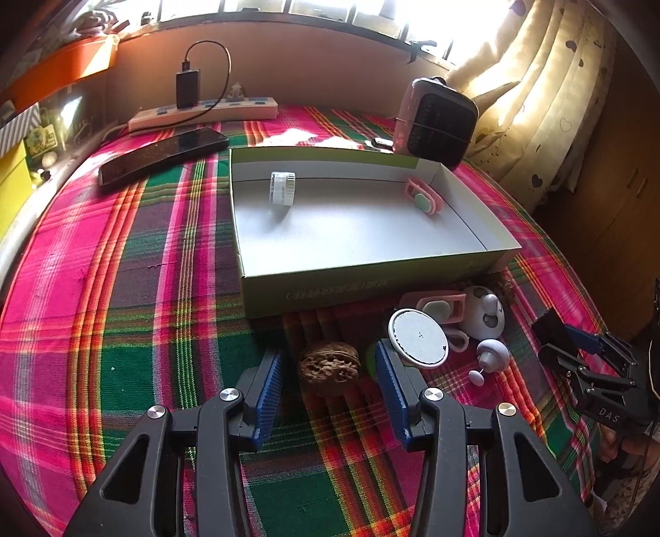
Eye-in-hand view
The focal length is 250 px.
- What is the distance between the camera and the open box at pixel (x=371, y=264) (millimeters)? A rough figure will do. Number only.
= 128
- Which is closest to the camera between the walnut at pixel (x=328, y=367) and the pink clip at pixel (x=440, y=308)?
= walnut
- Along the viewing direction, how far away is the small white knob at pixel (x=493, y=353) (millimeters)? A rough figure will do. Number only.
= 130
